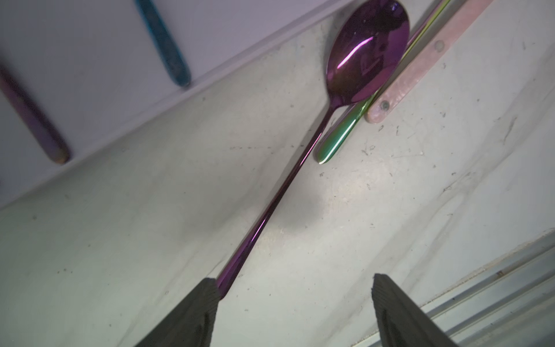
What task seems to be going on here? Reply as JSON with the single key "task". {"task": "picking up or sorting cutlery"}
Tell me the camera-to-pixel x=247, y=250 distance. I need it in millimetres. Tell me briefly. Roughly 138mm.
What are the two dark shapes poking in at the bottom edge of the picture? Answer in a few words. the gripper's fingers
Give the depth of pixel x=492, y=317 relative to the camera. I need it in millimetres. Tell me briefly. That's 183mm.
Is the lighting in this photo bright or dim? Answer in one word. Dim
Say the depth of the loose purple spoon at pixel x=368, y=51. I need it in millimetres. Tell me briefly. Approximately 105mm.
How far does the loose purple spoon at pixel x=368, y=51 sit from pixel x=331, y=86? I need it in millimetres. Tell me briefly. roughly 24mm
